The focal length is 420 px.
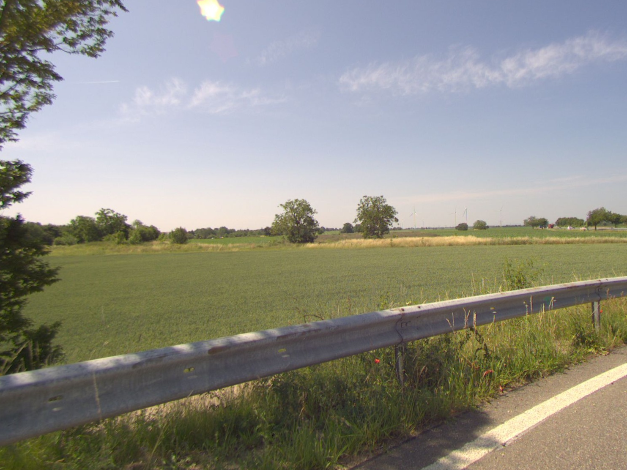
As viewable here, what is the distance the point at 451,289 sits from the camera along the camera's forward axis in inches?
957

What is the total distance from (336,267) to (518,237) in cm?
4395

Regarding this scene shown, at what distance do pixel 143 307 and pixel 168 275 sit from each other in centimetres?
1652

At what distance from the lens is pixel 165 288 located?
30.6 m

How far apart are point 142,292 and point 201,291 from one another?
3.91 m

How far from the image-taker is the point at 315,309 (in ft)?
67.4

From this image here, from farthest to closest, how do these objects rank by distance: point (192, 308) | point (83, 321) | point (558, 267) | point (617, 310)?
point (558, 267)
point (192, 308)
point (83, 321)
point (617, 310)

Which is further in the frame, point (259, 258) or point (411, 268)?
point (259, 258)

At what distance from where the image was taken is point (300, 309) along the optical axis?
66.7 ft

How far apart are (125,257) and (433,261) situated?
47.6 m

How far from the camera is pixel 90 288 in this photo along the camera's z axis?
32062mm

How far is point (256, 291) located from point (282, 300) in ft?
10.6

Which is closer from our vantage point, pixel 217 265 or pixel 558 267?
pixel 558 267

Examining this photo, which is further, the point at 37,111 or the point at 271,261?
the point at 271,261

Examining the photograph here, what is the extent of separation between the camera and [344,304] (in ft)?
69.3

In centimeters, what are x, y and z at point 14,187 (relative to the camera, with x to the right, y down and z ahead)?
(-452, -70, 665)

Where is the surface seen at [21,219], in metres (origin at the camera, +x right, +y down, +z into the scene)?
(-3.95, -0.21, 5.96)

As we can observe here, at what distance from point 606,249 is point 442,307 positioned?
1652 inches

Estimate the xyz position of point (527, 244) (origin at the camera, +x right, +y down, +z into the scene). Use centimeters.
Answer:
(3202, 135, 6090)

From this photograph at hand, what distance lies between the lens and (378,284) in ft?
92.0

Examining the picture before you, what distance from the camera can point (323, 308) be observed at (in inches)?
786

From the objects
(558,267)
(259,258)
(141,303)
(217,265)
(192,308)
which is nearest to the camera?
(192,308)

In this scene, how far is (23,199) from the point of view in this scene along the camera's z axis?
6608 millimetres
